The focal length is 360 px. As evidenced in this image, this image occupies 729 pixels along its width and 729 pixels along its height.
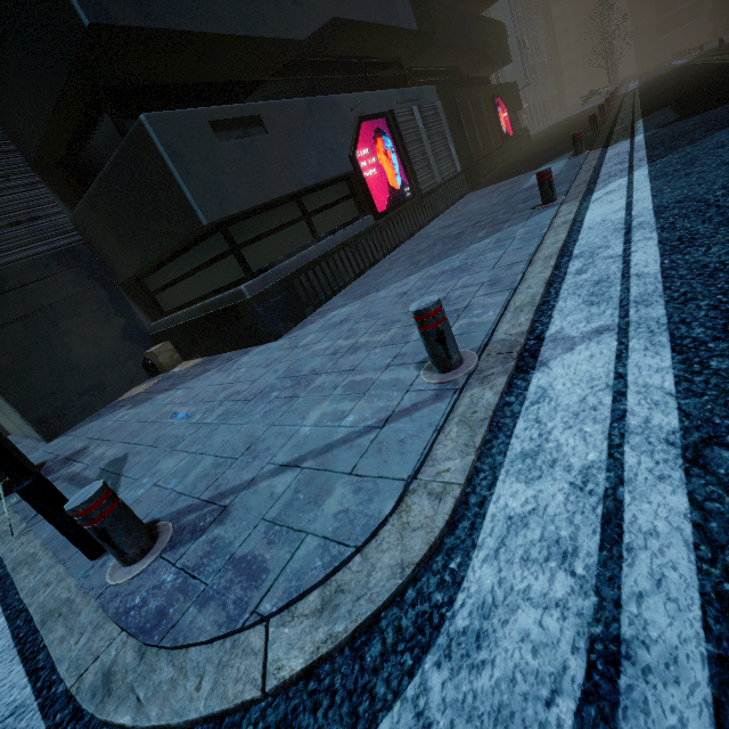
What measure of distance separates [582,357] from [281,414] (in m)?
2.47

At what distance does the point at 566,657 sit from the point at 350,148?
906cm

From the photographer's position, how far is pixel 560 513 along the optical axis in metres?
1.49

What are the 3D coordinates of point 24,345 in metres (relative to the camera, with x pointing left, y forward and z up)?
(6.25, 6.70, 0.35)

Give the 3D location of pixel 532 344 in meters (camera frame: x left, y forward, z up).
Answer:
(-1.26, 2.73, 0.15)

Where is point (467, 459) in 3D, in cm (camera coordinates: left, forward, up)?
(-55, 193, -50)

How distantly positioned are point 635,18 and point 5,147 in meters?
92.2

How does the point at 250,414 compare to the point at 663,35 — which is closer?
the point at 250,414

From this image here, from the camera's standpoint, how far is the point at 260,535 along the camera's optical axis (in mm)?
2074

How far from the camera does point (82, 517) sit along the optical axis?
7.07ft

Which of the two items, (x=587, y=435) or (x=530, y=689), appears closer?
(x=530, y=689)

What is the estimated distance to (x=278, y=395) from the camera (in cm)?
385

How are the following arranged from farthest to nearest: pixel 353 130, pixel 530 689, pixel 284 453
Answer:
pixel 353 130, pixel 284 453, pixel 530 689

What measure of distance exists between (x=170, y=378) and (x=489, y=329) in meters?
6.39

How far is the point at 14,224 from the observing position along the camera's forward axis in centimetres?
673

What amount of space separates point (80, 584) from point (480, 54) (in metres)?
23.8

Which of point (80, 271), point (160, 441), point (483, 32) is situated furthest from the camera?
point (483, 32)

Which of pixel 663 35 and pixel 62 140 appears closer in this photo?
pixel 62 140

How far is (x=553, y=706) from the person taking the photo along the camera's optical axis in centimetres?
102

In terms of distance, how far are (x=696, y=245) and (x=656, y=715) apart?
331 cm

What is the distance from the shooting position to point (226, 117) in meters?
5.77

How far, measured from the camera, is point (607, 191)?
5426 millimetres

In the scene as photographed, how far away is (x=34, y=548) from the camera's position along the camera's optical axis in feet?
10.7
